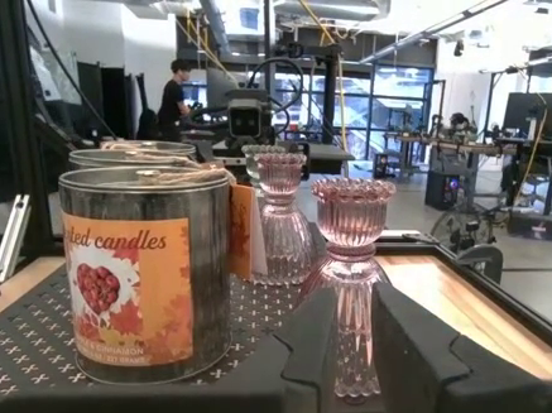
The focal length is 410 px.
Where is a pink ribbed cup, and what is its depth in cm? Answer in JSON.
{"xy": [353, 200], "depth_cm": 18.1}
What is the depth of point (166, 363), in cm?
19.3
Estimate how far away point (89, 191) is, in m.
0.171
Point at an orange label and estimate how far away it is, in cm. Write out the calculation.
Pixel: (125, 254)
Edge pixels: (70, 291), (190, 285)
Span in pixels = √((190 − 70)² + (291 − 285)²) = 120 px
Physical span ≈ 5.4 cm
Distance = focal length × physical span ÷ span in pixels = 410 × 5.4 ÷ 120 = 18.4 cm
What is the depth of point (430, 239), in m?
0.862
